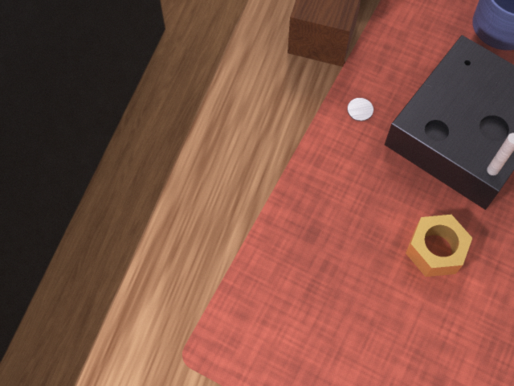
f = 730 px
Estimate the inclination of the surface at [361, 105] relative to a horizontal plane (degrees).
about 0°
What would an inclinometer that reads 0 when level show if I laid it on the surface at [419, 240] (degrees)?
about 0°
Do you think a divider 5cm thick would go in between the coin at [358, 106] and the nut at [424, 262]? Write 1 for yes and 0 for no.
1
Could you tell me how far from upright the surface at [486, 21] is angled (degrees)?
about 2°
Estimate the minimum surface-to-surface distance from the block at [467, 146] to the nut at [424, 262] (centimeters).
about 3cm
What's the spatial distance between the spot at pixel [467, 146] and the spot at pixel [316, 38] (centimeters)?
about 15cm
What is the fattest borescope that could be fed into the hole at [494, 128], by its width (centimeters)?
about 2cm
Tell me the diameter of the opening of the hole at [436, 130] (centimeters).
about 2cm
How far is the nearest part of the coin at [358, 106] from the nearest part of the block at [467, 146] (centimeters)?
about 2cm
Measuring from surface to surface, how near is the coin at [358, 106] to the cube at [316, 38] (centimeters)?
about 3cm
